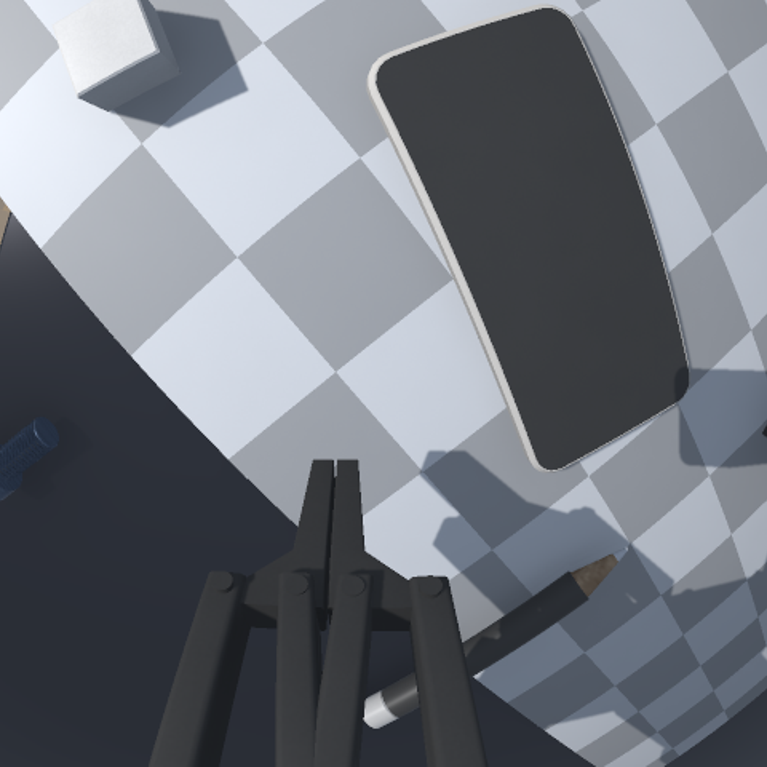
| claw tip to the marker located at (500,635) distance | 11.8 cm |
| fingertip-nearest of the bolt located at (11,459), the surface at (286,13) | the bolt located at (11,459) |
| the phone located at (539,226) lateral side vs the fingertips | right |
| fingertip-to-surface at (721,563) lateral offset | right 18.4 cm |
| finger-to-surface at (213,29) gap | 13.3 cm |
